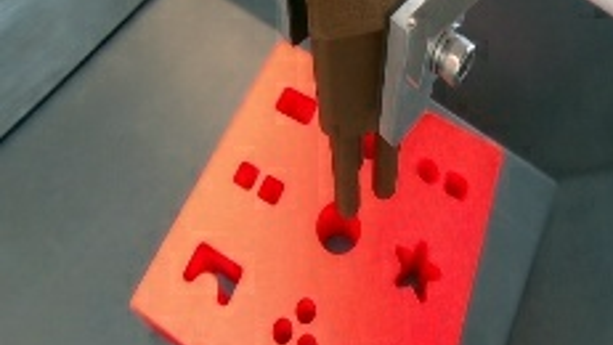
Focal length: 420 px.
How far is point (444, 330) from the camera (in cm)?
30.5
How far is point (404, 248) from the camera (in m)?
0.333
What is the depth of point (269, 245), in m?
0.332
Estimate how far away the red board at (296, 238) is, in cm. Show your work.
Real span ≈ 23.1 cm
Edges: (196, 183), (461, 330)
Span in pixels = √((461 - 196)² + (330 - 183)²) = 303 px
Distance = focal length × real span / span in pixels = 420 × 23.1 / 303 = 32.0 cm
